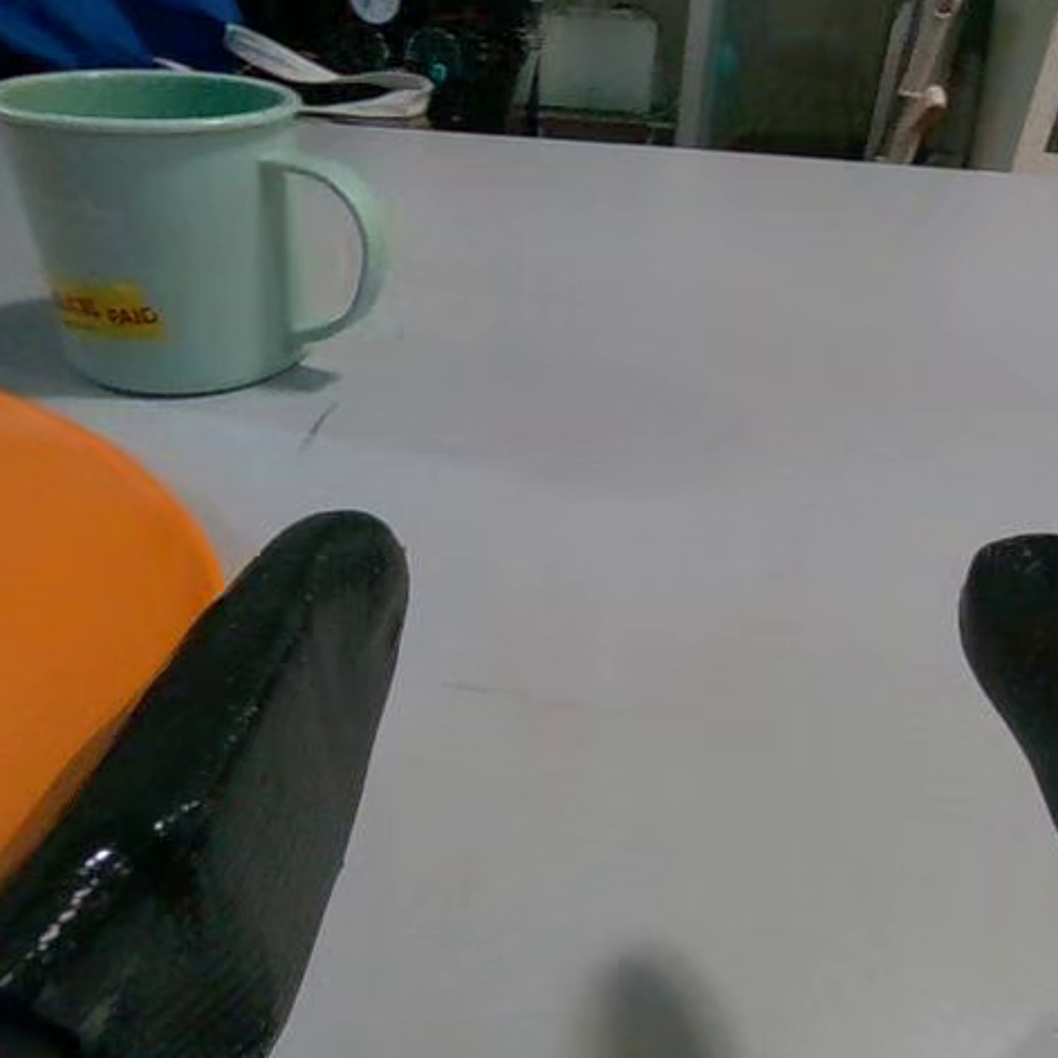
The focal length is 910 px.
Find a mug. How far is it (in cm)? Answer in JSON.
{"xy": [171, 229], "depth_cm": 24.6}
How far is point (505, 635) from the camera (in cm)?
19.6
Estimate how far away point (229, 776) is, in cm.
6.1
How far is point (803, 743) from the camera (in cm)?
17.5
